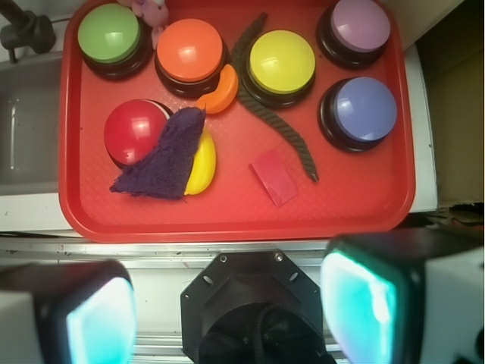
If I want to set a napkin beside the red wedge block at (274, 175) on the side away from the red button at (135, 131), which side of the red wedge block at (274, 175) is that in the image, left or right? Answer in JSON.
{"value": "right"}
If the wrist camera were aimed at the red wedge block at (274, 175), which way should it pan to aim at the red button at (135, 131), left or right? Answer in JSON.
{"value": "left"}
